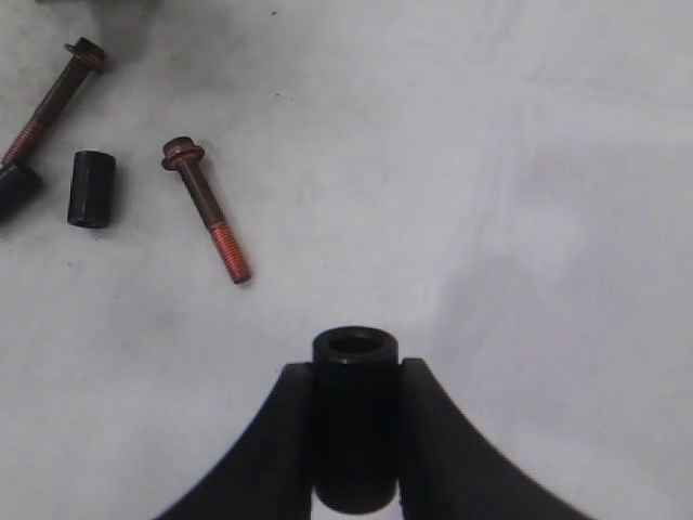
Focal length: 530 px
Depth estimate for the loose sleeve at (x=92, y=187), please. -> 0.244 metres
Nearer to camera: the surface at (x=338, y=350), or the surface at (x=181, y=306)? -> the surface at (x=338, y=350)
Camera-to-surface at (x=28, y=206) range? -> 0.259 metres
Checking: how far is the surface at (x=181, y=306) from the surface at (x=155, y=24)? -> 0.146 metres
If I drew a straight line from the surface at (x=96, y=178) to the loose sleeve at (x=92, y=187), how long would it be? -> 0.005 metres
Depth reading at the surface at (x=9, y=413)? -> 0.241 metres
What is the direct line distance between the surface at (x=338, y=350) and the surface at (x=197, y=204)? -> 0.157 metres
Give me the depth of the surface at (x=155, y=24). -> 0.275 metres
